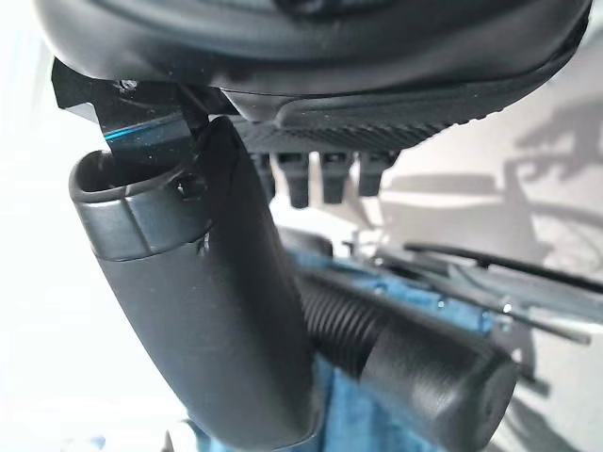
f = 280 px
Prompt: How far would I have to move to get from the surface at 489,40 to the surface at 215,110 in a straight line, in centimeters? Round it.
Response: approx 5 cm

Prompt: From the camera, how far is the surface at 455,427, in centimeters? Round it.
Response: Around 8 cm.

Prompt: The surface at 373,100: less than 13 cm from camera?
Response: Yes.

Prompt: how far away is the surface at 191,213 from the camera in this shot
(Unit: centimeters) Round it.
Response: The surface at 191,213 sits about 6 cm away.

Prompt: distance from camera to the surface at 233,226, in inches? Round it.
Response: 3 in.

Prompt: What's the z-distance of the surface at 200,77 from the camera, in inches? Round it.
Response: Depth: 2 in.

